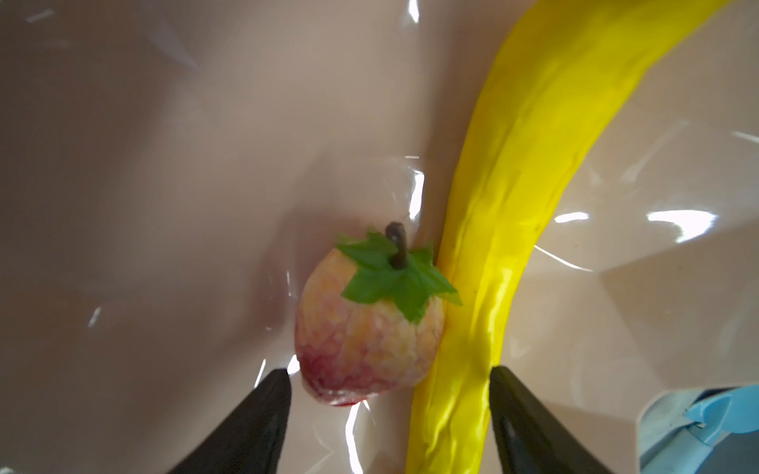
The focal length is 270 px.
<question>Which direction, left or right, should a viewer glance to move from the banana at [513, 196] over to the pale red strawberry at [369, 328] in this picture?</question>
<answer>Left</answer>
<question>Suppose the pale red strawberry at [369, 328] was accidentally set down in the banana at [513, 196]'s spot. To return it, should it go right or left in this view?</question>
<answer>Left</answer>
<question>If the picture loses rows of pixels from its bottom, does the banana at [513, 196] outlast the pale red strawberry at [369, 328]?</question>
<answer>Yes</answer>
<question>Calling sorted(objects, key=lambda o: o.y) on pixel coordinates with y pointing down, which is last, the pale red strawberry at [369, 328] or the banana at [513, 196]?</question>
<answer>The pale red strawberry</answer>
